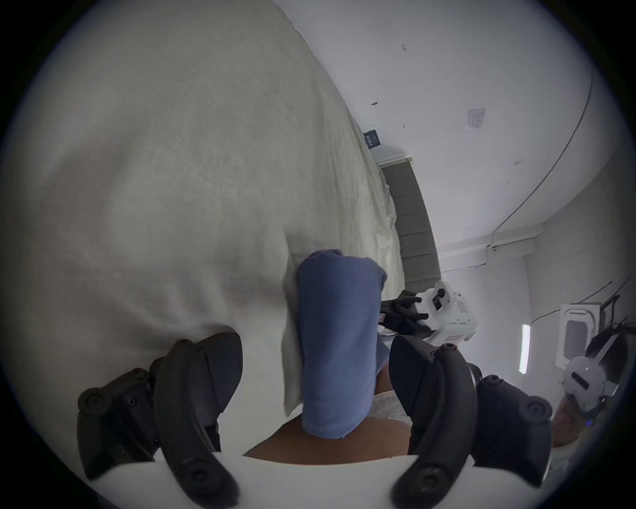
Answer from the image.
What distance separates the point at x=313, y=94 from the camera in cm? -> 28.6 cm.
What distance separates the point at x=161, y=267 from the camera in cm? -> 6.3 cm.
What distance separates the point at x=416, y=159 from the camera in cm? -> 141.0 cm.
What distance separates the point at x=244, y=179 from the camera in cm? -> 11.7 cm.
